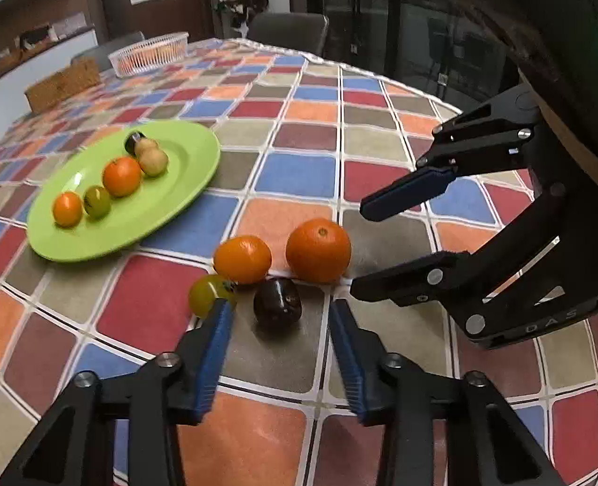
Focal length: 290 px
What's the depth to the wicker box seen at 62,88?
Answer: 55.1 centimeters
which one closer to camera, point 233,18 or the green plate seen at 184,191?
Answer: the green plate seen at 184,191
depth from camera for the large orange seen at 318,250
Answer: 16.2 centimeters
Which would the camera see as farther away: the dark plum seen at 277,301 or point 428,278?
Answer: the dark plum seen at 277,301
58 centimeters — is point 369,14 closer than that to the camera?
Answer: no
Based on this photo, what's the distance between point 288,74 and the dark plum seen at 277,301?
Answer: 48.3 centimeters
